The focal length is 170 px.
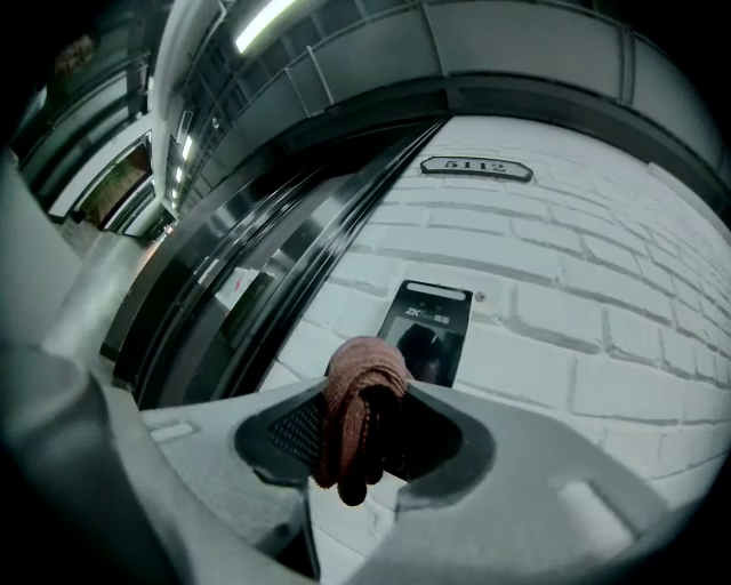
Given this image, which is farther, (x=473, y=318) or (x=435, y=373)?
(x=473, y=318)

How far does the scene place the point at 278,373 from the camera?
7.20 inches

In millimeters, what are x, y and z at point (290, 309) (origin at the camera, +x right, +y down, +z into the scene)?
(-99, 22, 211)

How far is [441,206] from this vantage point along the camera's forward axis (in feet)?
0.88

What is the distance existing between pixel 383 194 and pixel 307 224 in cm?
16.8

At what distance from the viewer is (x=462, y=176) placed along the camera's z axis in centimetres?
31.3

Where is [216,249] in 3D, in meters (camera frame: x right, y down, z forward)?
(-0.960, -0.270, 0.877)

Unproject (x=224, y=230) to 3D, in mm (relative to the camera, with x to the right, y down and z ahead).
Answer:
(-1521, -657, 1471)

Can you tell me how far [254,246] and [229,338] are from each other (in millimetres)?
926

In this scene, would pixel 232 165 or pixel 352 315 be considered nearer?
pixel 352 315

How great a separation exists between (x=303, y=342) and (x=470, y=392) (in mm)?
183

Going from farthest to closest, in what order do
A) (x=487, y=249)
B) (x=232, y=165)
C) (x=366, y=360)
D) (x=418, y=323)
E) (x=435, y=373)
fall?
(x=232, y=165)
(x=487, y=249)
(x=418, y=323)
(x=435, y=373)
(x=366, y=360)

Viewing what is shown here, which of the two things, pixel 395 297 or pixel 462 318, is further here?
pixel 395 297

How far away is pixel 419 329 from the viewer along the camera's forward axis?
140 millimetres

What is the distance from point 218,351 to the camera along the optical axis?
0.18m

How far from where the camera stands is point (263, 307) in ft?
0.64

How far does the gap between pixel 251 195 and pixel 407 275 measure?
229.6cm

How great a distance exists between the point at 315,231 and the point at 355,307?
14.1 centimetres

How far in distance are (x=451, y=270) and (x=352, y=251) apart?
14.6cm

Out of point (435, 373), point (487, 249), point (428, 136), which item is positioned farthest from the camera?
point (428, 136)

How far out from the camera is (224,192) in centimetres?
153.8

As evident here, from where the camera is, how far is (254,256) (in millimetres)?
813

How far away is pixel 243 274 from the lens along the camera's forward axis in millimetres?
742
